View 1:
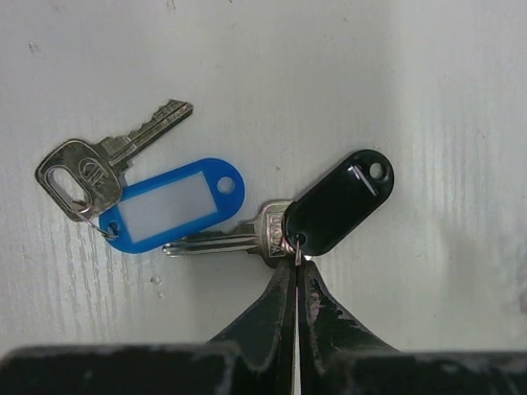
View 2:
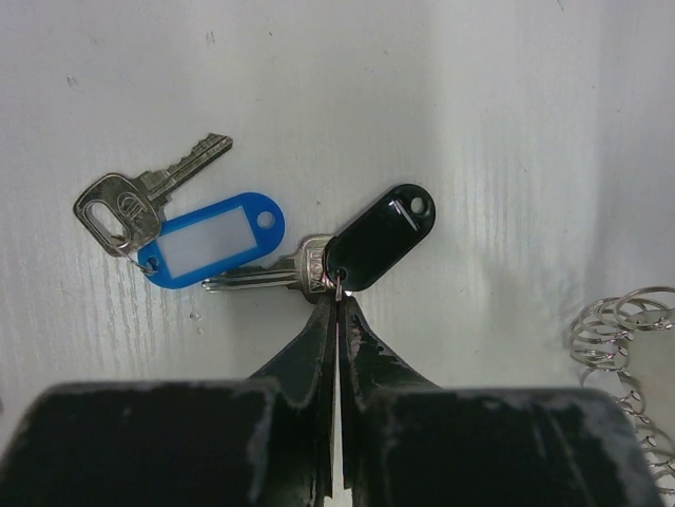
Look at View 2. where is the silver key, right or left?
left

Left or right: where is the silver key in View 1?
left

